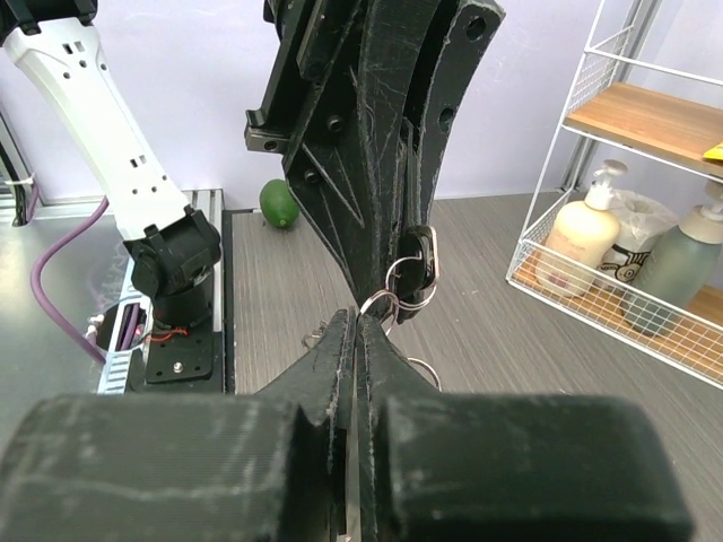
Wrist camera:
Input: Is pixel column 604, row 253 nearer the camera than pixel column 50, row 378, or is it the reverse?
Output: Pixel column 50, row 378
Input: What's the distance to pixel column 667, row 23 from the camera position?
Output: Approx. 71.6 centimetres
Input: Give me the range from the camera to pixel column 27, row 443.
Output: Approx. 3.2 centimetres
Input: farther from camera: pixel column 585, row 285 than pixel column 465, row 22? (yes/no)
Output: Yes
Input: Pixel column 205, row 355 — depth?
Output: Approx. 50.1 centimetres
Input: Judging from the image, how far is pixel column 667, row 23 from pixel column 205, row 355?
Output: Approx. 86.8 centimetres
Input: Measure pixel column 604, row 253 to pixel column 50, row 378, straight line.
Output: Approx. 66.9 centimetres
